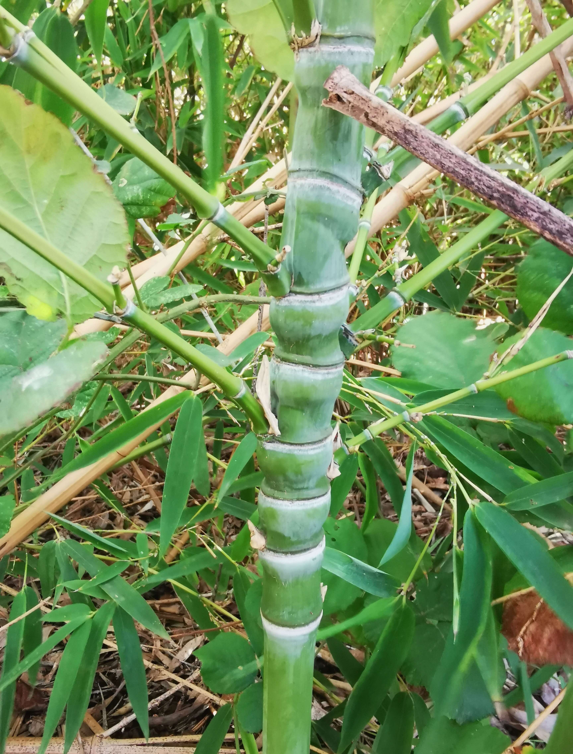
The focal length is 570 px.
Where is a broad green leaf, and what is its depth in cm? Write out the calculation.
Position in the image: (468, 618)
Endpoints: (445, 713), (472, 513)
Apparent size = sqrt((472 - 445)^2 + (713 - 513)^2) = 202 px
Physical size: about 15.0 cm
Distance from the camera = focal length * physical size / apparent size = 570 * 15.0 / 202 = 42.3 cm
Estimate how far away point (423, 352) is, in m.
0.508
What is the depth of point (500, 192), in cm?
26.6
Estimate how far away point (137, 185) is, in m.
0.462
